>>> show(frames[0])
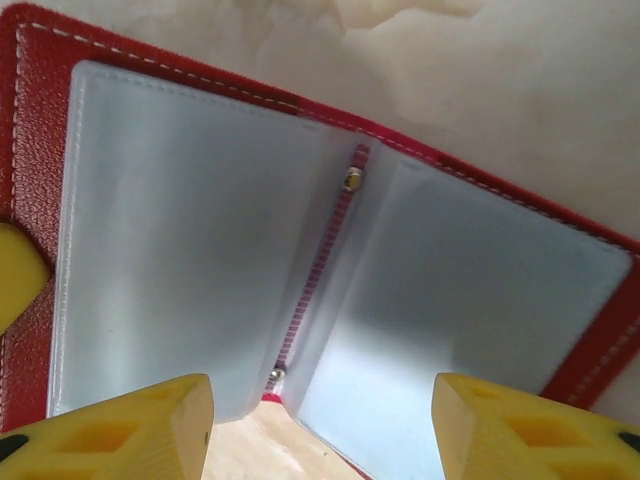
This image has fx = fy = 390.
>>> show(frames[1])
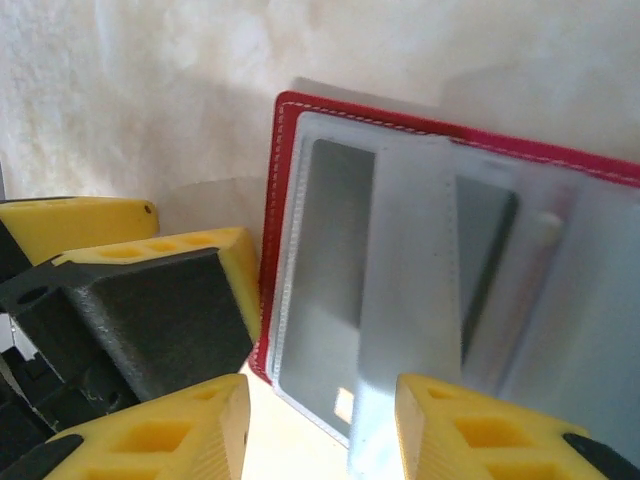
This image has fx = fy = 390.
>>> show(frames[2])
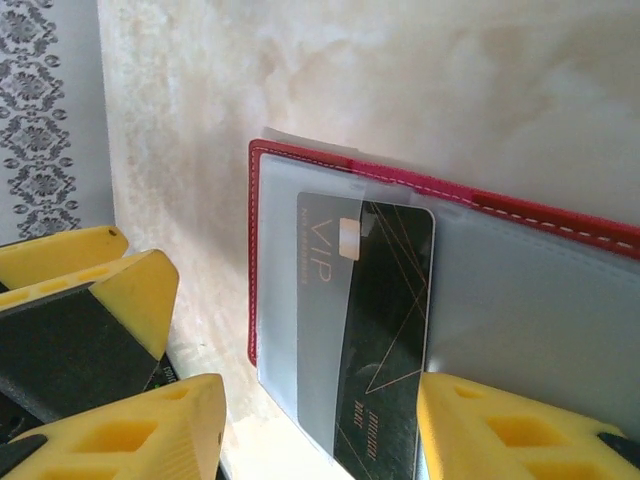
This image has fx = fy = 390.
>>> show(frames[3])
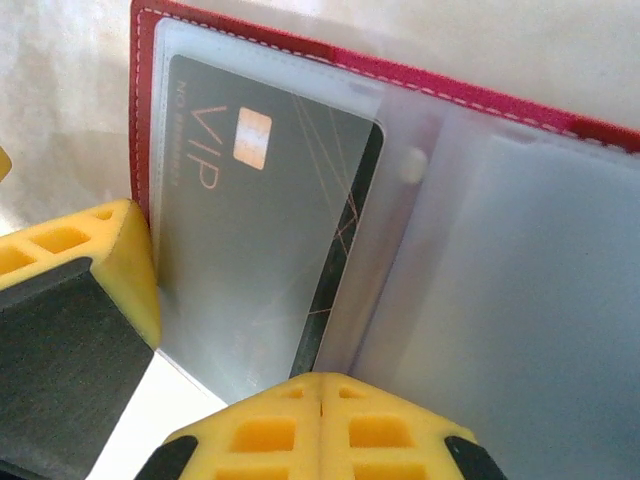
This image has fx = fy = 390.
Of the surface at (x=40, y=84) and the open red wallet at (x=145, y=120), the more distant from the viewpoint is the surface at (x=40, y=84).
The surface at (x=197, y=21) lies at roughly 3.7 inches from the camera.
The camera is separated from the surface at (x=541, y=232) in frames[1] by 3.3 inches.
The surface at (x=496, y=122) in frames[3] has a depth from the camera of 2.7 inches.
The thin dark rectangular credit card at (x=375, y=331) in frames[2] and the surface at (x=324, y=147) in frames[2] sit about 2.4 inches from each other.
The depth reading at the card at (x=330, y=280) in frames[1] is 4.8 inches.
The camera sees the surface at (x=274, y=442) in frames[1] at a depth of 6.5 inches.
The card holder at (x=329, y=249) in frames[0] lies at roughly 4.4 inches from the camera.
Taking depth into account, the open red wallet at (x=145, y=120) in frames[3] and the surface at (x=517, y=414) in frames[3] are 4.5 inches apart.
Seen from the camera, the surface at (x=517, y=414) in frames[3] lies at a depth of 3.0 inches.
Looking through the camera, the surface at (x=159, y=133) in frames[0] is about 3.1 inches away.
